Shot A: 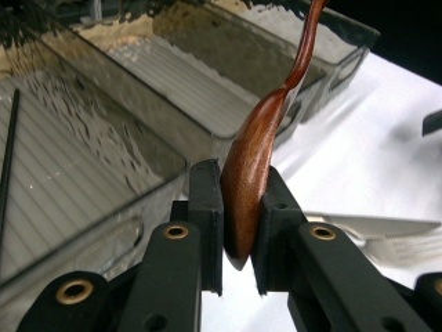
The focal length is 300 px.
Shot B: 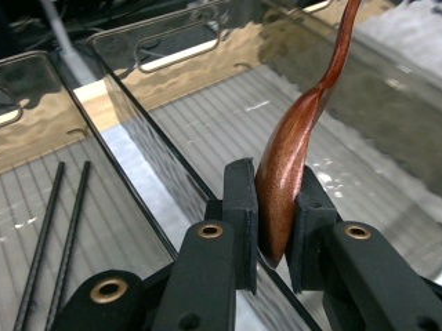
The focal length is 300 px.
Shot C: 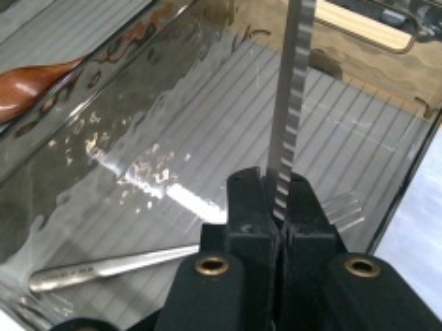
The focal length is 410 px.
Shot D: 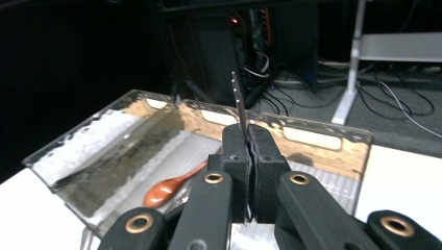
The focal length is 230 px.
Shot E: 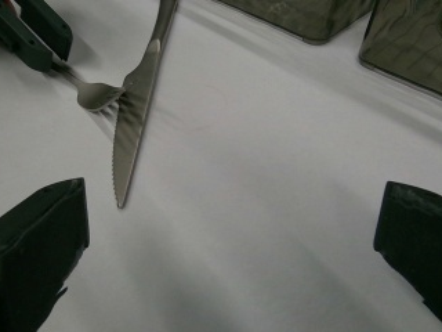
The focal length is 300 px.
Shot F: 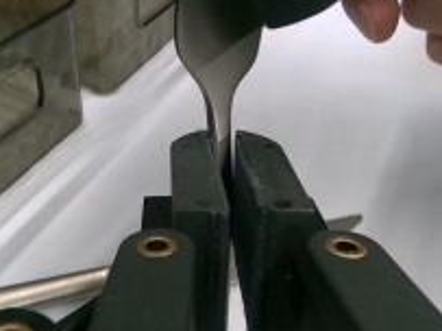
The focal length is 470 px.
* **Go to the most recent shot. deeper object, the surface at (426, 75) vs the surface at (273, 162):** the surface at (426, 75)
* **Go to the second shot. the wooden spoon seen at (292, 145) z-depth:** 85mm
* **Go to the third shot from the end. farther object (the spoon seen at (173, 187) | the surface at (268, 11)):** the surface at (268, 11)
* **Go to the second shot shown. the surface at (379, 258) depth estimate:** 59mm
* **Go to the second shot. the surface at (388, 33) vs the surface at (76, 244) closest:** the surface at (76, 244)
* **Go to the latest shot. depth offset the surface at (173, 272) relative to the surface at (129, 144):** -198mm
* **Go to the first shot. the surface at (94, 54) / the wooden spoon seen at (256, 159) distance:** 201mm
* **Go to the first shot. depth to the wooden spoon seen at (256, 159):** 86mm
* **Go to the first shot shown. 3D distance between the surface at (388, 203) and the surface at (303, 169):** 86mm
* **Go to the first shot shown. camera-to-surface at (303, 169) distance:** 299mm
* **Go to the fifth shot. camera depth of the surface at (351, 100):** 167mm
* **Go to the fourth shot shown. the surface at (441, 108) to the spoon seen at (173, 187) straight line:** 1599mm
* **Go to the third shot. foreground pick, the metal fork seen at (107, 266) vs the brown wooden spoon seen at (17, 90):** the metal fork
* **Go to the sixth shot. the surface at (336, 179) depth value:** 264mm
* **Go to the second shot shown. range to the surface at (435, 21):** 302mm
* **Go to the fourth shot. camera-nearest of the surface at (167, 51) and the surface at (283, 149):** the surface at (283, 149)
